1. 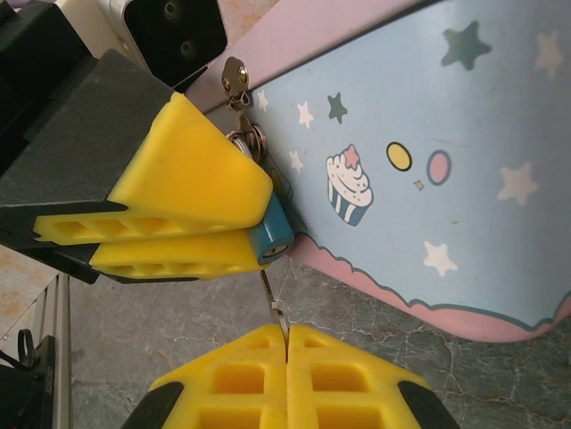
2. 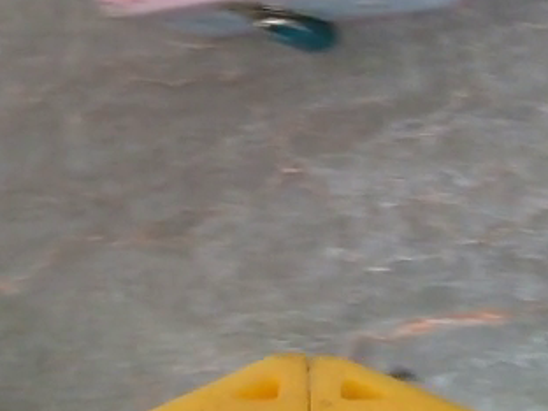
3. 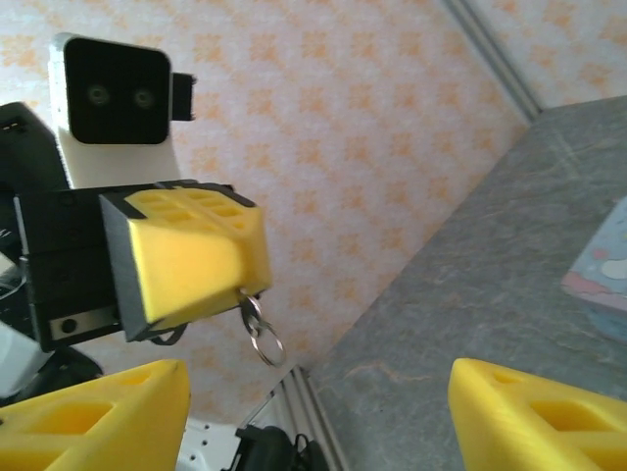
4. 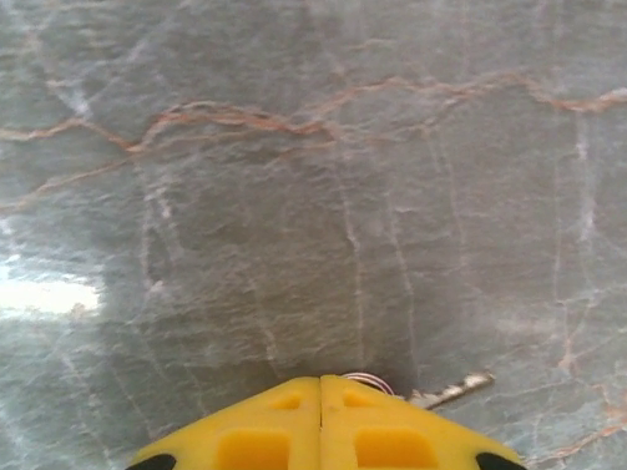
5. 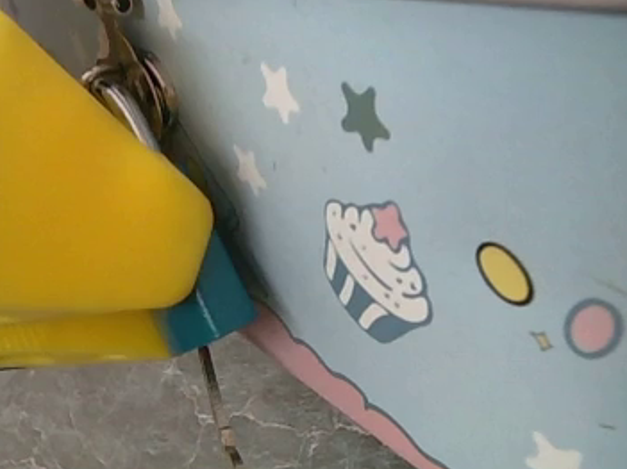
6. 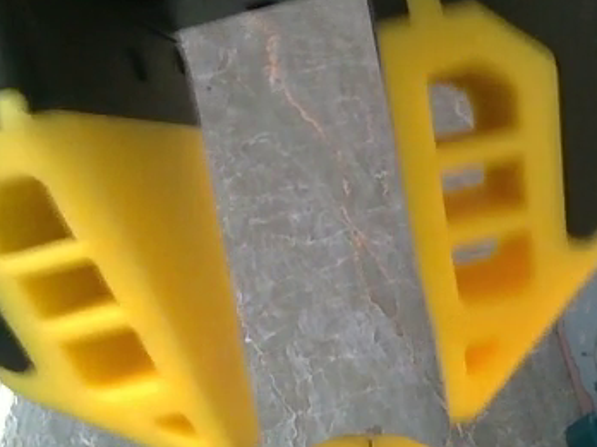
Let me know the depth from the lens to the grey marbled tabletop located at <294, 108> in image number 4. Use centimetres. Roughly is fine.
8 centimetres
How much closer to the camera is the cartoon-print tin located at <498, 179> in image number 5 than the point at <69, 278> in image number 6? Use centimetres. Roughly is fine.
4 centimetres
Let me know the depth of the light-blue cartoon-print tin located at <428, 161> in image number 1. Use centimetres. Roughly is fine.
6 centimetres
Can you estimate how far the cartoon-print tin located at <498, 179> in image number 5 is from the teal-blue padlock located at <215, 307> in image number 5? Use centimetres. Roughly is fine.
5 centimetres
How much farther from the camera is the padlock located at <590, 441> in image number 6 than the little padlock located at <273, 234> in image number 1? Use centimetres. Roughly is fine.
24 centimetres
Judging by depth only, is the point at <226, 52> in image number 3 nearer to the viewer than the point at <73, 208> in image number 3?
no
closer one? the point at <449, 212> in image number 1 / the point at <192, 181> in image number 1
the point at <449, 212> in image number 1
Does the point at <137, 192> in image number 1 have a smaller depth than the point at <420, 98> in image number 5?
no
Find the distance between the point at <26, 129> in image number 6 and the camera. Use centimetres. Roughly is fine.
8 centimetres
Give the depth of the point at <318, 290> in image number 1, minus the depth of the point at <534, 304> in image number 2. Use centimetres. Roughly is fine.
-6 centimetres
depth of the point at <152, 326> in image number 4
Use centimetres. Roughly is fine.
8 centimetres
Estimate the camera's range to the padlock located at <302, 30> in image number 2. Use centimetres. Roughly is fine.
33 centimetres
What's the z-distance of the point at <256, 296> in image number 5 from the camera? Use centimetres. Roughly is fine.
10 centimetres
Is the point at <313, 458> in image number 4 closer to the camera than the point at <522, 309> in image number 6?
yes
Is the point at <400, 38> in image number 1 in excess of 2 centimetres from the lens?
yes
